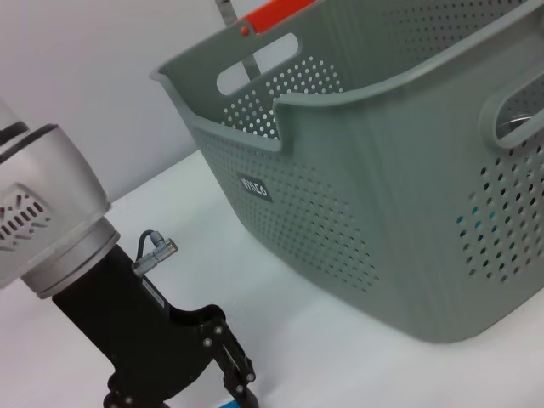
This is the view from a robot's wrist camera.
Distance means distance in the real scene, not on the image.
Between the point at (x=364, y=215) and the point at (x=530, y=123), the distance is 10 cm.
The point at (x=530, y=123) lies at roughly 28 cm from the camera.
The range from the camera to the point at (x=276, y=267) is 50 cm.
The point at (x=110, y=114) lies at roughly 80 cm from the camera.
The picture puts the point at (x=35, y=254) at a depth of 27 cm.
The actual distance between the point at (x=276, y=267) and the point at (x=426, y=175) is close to 26 cm.
